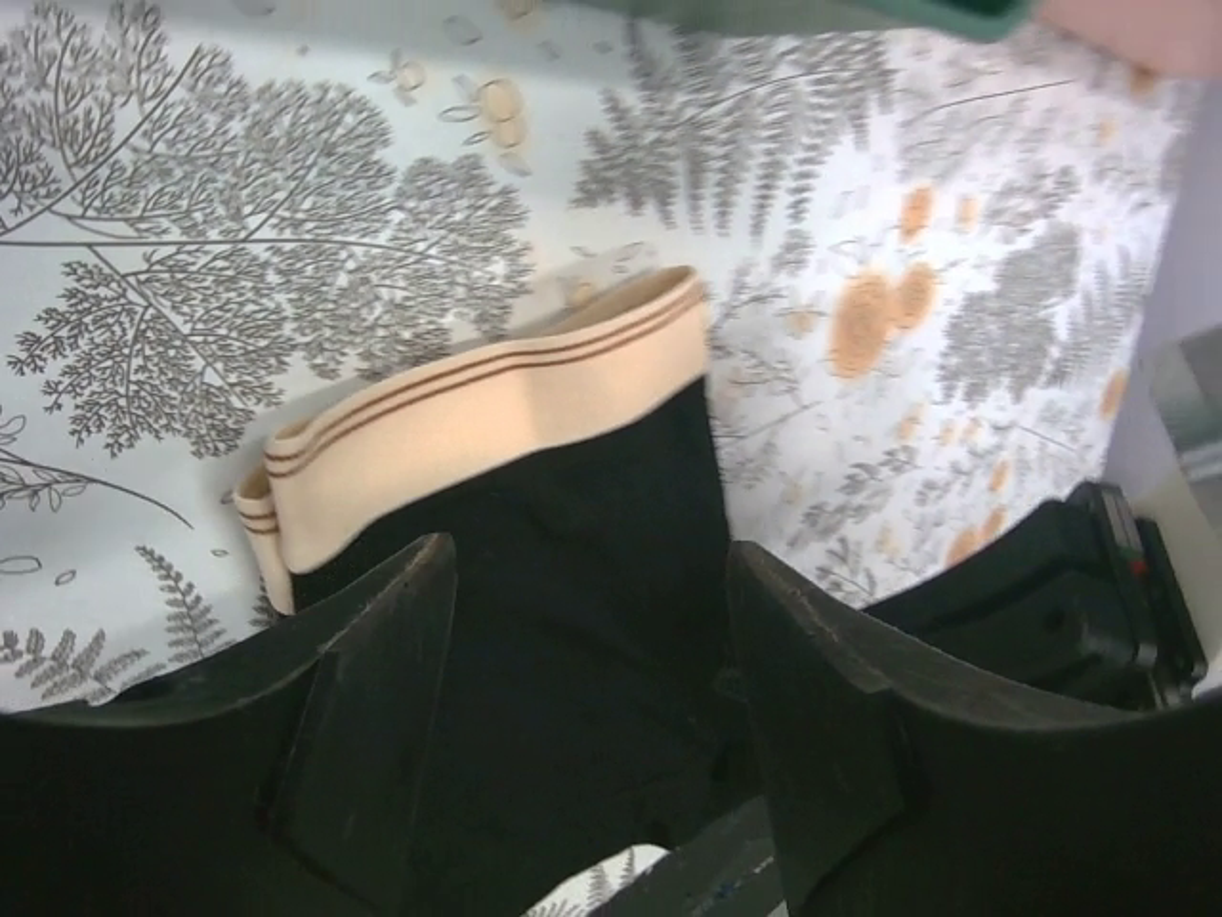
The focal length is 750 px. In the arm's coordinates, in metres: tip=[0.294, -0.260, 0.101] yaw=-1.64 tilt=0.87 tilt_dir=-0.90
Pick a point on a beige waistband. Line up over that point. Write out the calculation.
Beige waistband: pixel (455, 419)
Spot straight below the gripper: (430, 473)
Gap right in the image ~ 0.008 m
Gap up in the image ~ 0.014 m
Image right, in the arm's axes = (cos(yaw), sin(yaw)) = (cos(-1.64), sin(-1.64)) = (-0.069, -0.998)
Image up, in the arm's axes = (-sin(yaw), cos(yaw)) = (0.998, -0.069)
Move = gap right * image right + gap up * image up = 0.008 * (-0.069, -0.998) + 0.014 * (0.998, -0.069) = (0.013, -0.009) m
Target = tip + move = (0.294, -0.260) + (0.013, -0.009) = (0.307, -0.269) m
Length of the move = sqrt(0.013**2 + (-0.009)**2) = 0.016 m
Lined up before the move (within 0.02 m)? 0.016 < 0.02, so yes
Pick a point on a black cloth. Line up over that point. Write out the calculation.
Black cloth: pixel (587, 740)
Spot straight below the gripper: (430, 473)
Gap right in the image ~ 0.059 m
Gap up in the image ~ -0.119 m
Image right, in the arm's axes = (cos(yaw), sin(yaw)) = (cos(-1.64), sin(-1.64)) = (-0.069, -0.998)
Image up, in the arm's axes = (-sin(yaw), cos(yaw)) = (0.998, -0.069)
Move = gap right * image right + gap up * image up = 0.059 * (-0.069, -0.998) + (-0.119) * (0.998, -0.069) = (-0.123, -0.051) m
Target = tip + move = (0.294, -0.260) + (-0.123, -0.051) = (0.171, -0.311) m
Length of the move = sqrt((-0.123)**2 + (-0.051)**2) = 0.133 m
Lined up before the move (within 0.02 m)? 0.133 >= 0.02, so no
